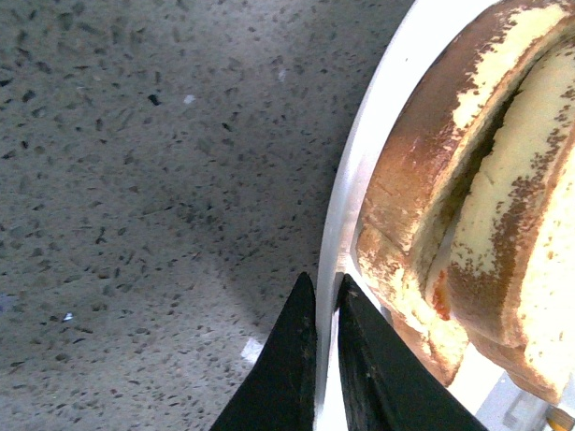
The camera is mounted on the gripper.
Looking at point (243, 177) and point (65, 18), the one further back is point (243, 177).
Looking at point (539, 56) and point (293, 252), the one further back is point (293, 252).
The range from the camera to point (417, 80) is 3.5 inches.
